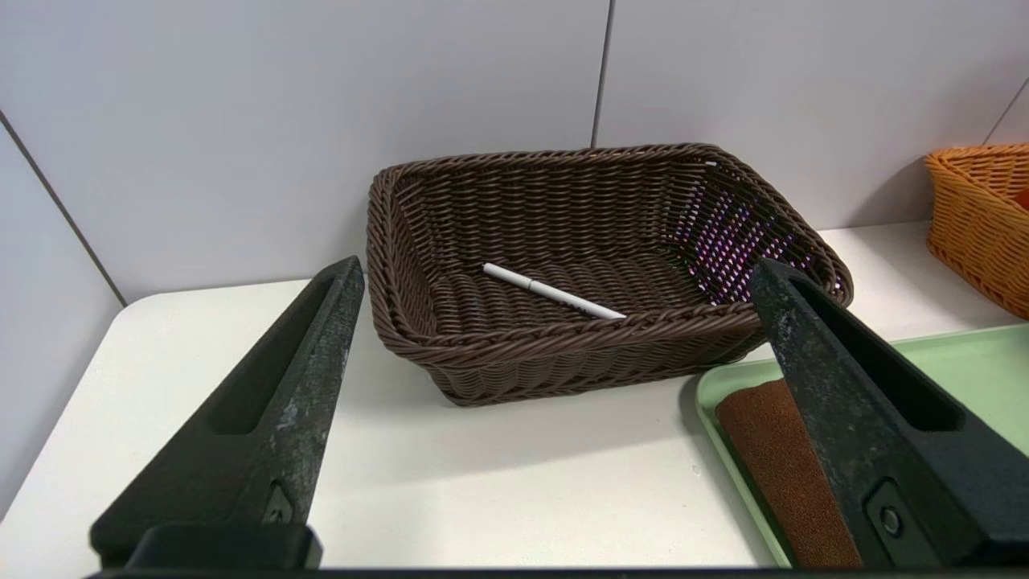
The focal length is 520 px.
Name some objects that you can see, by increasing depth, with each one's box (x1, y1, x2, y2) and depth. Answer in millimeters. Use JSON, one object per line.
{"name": "brown sponge", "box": [716, 380, 861, 568], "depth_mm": 303}
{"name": "green tray", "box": [696, 324, 1029, 567], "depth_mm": 390}
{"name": "white pen", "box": [483, 263, 625, 319], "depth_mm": 412}
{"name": "orange wicker basket", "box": [925, 144, 1029, 318], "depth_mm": 457}
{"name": "dark brown wicker basket", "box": [367, 144, 852, 406], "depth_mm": 482}

